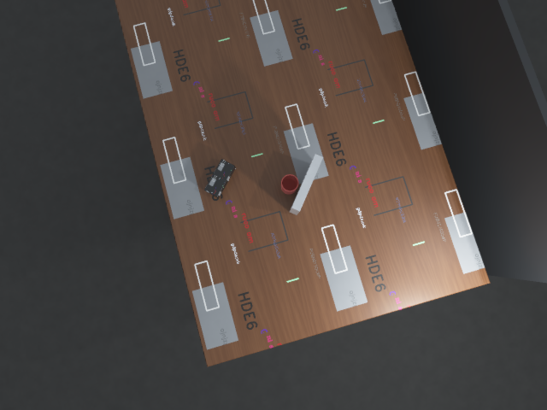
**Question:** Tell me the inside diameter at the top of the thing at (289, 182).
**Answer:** 43 mm

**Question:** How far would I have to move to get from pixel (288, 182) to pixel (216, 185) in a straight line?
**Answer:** 206 mm

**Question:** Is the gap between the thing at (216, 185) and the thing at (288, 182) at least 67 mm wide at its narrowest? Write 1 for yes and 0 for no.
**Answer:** 1

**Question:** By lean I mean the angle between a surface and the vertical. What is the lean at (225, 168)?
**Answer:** 90 deg

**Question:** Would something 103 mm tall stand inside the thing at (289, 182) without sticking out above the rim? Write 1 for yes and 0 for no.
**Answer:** 0

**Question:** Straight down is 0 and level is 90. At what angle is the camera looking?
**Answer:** 7 deg

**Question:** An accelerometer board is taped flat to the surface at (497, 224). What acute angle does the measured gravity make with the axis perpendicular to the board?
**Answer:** 90 deg

